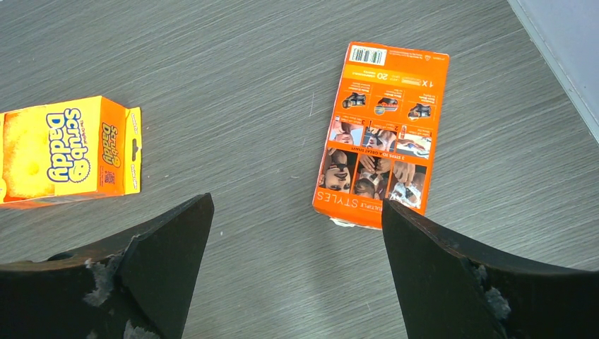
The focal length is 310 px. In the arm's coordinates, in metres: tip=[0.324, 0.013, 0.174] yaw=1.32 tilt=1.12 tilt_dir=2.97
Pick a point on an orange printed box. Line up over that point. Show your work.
Orange printed box: at (381, 138)
Where the gripper would land: (324, 225)
Offset right in the picture ≈ 0.058 m
Offset up in the picture ≈ 0.079 m
Picture right, in the arm's axes = (cos(yaw), sin(yaw)) = (cos(1.32), sin(1.32)) = (0.248, 0.969)
Picture up, in the arm's axes = (-sin(yaw), cos(yaw)) = (-0.969, 0.248)
Move = offset right · picture right + offset up · picture up = 0.058 · (0.248, 0.969) + 0.079 · (-0.969, 0.248) = (-0.062, 0.076) m
New position = tip + move = (0.324, 0.013) + (-0.062, 0.076) = (0.262, 0.089) m
Length of the move = √((-0.062)² + 0.076²) = 0.098 m
Already lined up (within 0.02 m)? 0.098 ≥ 0.02, so no
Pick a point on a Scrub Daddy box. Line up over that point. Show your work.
Scrub Daddy box: at (71, 140)
Where the gripper would land: (324, 225)
Offset right in the picture ≈ -0.257 m
Offset up in the picture ≈ 0.084 m
Picture right, in the arm's axes = (cos(yaw), sin(yaw)) = (cos(1.32), sin(1.32)) = (0.248, 0.969)
Picture up, in the arm's axes = (-sin(yaw), cos(yaw)) = (-0.969, 0.248)
Move = offset right · picture right + offset up · picture up = -0.257 · (0.248, 0.969) + 0.084 · (-0.969, 0.248) = (-0.145, -0.228) m
New position = tip + move = (0.324, 0.013) + (-0.145, -0.228) = (0.179, -0.215) m
Length of the move = √((-0.145)² + (-0.228)²) = 0.270 m
Already lined up (within 0.02 m)? 0.270 ≥ 0.02, so no
